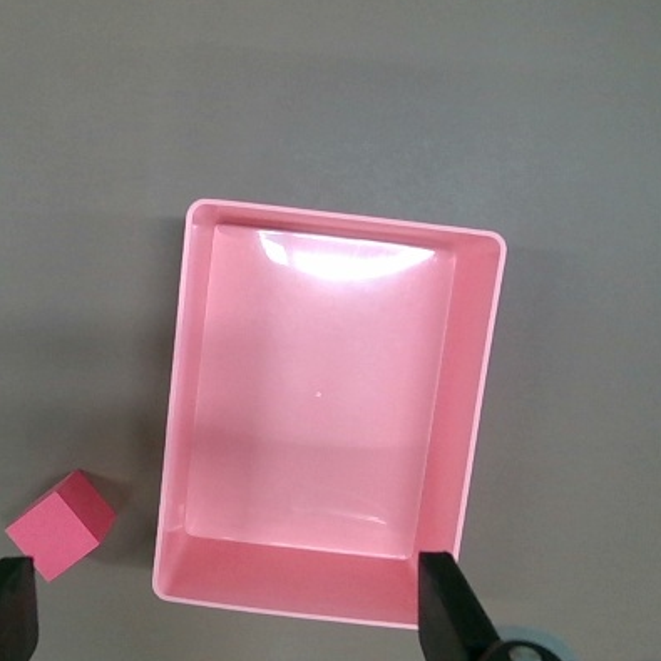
Question: What's the distance from the claw tips to the pink plastic rectangular bin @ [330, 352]? Reply in plain English.
Answer: Straight-line range from the fingertips to the pink plastic rectangular bin: 432 mm.

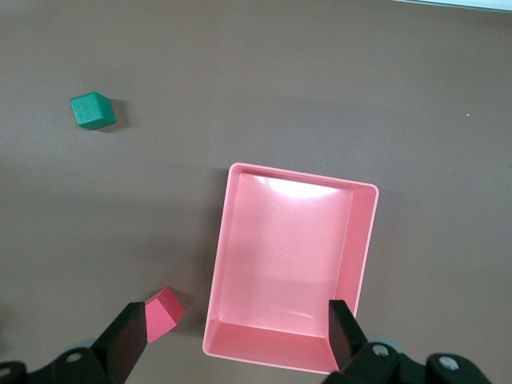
Question: What's the distance from the claw tips to the pink plastic rectangular bin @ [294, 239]? Reply in plain English.
Answer: Straight-line range from the fingertips to the pink plastic rectangular bin: 435 mm.

